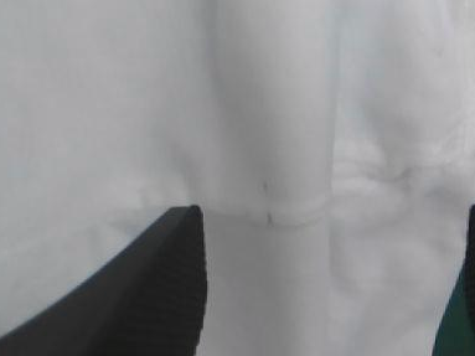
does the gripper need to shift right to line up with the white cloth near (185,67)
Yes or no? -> no
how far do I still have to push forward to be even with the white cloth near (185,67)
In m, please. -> Around 0.073 metres forward.
